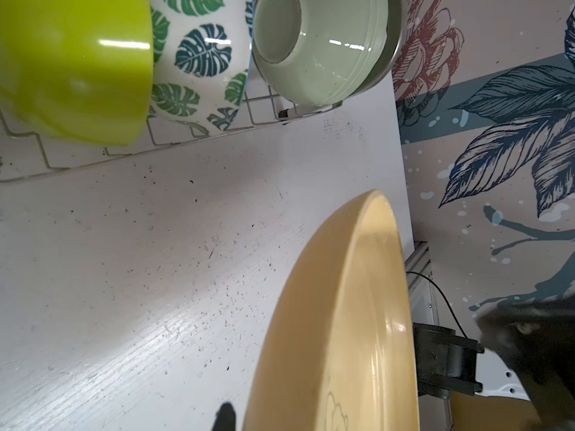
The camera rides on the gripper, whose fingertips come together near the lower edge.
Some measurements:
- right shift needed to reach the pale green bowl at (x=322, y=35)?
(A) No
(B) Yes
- (B) Yes
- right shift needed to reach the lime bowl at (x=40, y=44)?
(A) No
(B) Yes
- (A) No
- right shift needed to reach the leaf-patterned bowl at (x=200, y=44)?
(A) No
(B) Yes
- (A) No
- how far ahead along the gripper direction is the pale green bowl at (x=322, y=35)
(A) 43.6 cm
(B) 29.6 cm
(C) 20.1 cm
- (C) 20.1 cm
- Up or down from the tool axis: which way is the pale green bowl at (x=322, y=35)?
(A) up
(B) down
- (A) up
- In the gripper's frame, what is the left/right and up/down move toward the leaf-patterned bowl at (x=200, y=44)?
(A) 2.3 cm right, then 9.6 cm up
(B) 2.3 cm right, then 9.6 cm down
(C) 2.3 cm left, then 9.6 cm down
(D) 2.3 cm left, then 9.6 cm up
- (D) 2.3 cm left, then 9.6 cm up
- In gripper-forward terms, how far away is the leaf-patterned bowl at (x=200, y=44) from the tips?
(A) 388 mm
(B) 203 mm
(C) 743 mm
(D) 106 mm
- (D) 106 mm
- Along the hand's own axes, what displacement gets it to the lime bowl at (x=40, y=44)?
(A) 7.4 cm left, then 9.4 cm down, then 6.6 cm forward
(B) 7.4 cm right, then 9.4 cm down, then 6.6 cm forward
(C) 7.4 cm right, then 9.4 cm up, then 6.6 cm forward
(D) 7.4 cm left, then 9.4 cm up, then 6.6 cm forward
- (D) 7.4 cm left, then 9.4 cm up, then 6.6 cm forward
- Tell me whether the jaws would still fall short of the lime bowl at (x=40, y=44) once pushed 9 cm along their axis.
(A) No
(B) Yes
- (A) No
